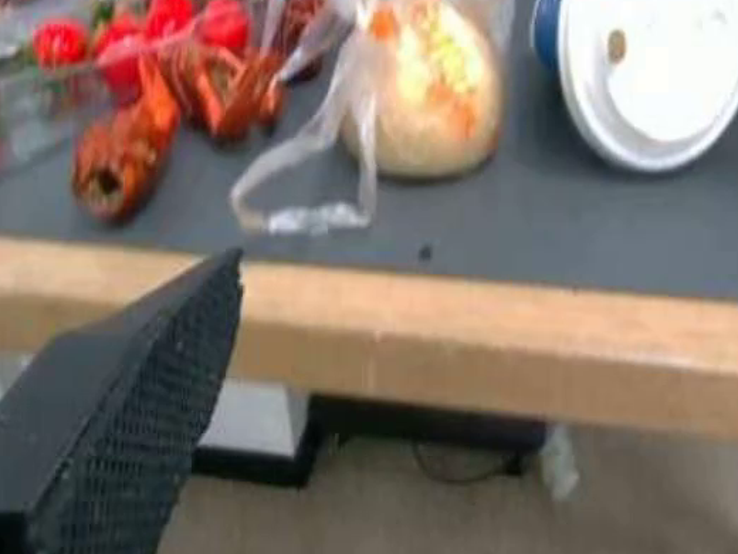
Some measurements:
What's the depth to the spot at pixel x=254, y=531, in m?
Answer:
Somewhere near 1.210 m.
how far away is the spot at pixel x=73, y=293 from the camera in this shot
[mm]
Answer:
The depth is 264 mm.
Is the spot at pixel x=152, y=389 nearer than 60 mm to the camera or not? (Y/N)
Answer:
N
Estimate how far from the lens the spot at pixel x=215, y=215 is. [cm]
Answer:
About 29.5 cm from the camera.
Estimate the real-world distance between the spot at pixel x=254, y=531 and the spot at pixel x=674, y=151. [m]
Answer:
Around 1.046 m, point to point.
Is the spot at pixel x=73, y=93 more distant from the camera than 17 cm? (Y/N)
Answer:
Y
